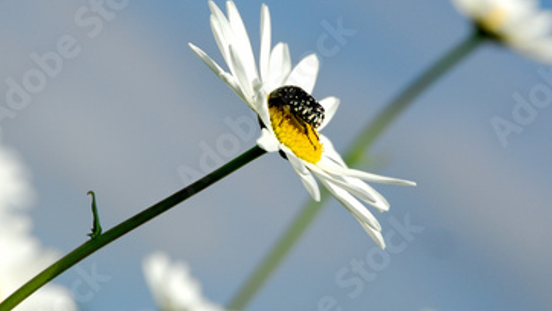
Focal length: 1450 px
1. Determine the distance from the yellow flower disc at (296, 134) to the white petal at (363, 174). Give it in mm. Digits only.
21
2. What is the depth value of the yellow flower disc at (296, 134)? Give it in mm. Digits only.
275
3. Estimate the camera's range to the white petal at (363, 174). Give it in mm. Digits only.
259
